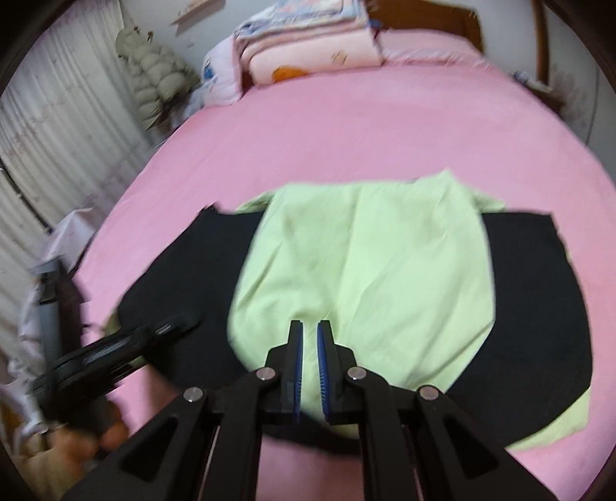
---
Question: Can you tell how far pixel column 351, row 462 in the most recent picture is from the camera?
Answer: 0.147m.

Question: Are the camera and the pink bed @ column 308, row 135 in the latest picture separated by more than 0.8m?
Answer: No.

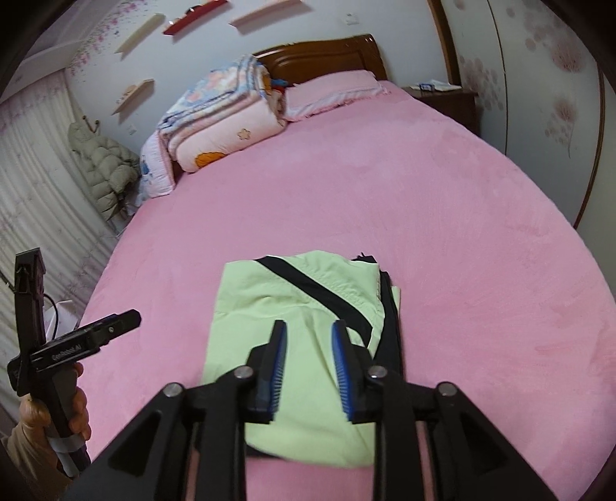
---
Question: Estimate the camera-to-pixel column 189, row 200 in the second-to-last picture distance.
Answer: 0.453m.

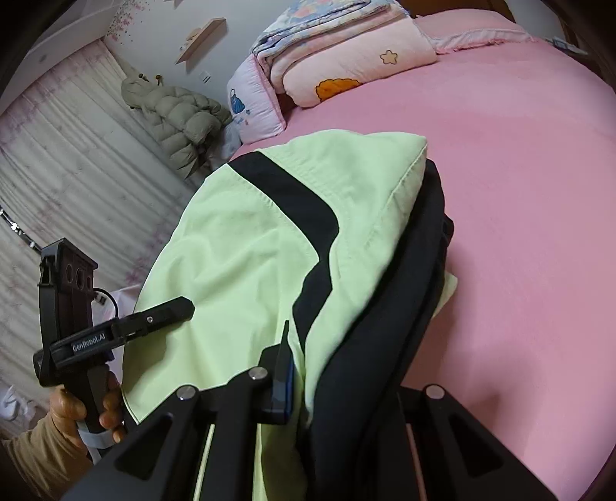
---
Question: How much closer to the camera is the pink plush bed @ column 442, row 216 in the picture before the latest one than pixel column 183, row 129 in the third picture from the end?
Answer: 0.543m.

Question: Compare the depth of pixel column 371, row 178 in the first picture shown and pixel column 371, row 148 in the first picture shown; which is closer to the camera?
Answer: Pixel column 371, row 178 in the first picture shown.

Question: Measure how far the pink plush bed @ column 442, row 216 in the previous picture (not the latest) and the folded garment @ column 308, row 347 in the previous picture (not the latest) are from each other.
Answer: 0.315m.

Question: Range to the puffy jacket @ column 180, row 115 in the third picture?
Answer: 1.037m.

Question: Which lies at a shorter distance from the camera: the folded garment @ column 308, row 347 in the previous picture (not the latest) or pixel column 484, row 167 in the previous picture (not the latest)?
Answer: The folded garment @ column 308, row 347 in the previous picture (not the latest).

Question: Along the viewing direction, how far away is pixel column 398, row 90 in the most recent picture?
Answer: 0.510m.

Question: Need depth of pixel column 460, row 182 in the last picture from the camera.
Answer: 0.258m.

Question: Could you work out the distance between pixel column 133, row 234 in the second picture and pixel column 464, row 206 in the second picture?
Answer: 1.321m.

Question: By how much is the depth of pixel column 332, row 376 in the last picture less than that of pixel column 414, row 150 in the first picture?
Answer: 0.287m.

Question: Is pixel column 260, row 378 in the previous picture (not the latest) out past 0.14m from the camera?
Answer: No.

